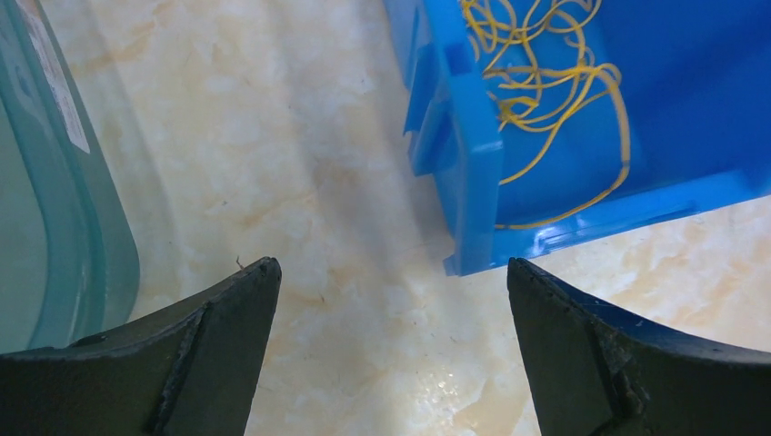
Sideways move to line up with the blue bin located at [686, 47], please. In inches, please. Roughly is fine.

right 6

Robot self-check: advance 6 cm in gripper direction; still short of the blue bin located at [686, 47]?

yes

